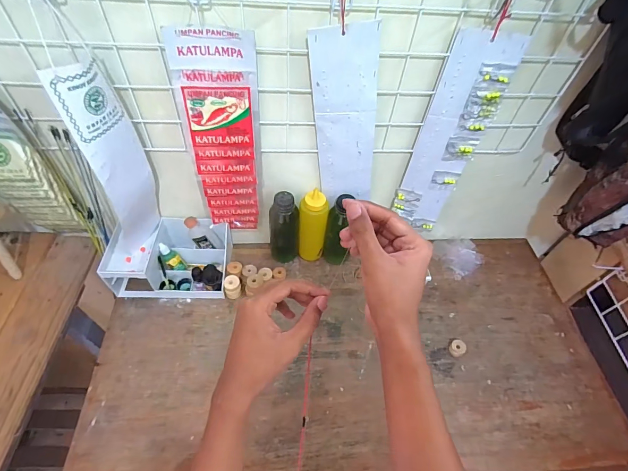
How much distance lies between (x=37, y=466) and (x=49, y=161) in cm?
112.4

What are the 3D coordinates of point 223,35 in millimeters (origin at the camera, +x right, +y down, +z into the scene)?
(-120, -264, 459)

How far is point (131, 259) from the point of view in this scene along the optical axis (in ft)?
2.29

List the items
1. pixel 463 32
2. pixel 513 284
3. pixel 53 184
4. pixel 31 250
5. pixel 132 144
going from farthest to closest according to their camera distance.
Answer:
1. pixel 513 284
2. pixel 31 250
3. pixel 53 184
4. pixel 132 144
5. pixel 463 32

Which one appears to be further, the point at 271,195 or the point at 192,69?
the point at 271,195

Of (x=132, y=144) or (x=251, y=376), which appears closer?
(x=251, y=376)

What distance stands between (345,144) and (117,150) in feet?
1.19

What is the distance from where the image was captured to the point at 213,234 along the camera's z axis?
75.3cm

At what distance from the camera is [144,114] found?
0.55 m

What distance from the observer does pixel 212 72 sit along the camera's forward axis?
0.49 m

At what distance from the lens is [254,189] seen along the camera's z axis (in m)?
0.67

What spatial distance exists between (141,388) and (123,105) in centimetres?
48.8

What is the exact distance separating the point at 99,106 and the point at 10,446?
51.5cm

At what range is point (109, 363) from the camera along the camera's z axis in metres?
0.65

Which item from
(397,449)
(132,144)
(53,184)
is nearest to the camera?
(397,449)

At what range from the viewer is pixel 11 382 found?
21.63 inches

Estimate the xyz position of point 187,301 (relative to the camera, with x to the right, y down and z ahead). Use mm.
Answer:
(-267, 139, 737)

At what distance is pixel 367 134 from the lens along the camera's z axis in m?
0.59

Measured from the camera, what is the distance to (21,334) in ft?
1.97

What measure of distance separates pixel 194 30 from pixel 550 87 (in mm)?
552

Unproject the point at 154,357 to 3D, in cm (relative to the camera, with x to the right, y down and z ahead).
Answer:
(-30.3, 23.1, 66.0)

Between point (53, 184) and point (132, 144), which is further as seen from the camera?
point (53, 184)

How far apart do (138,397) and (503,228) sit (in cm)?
88.3
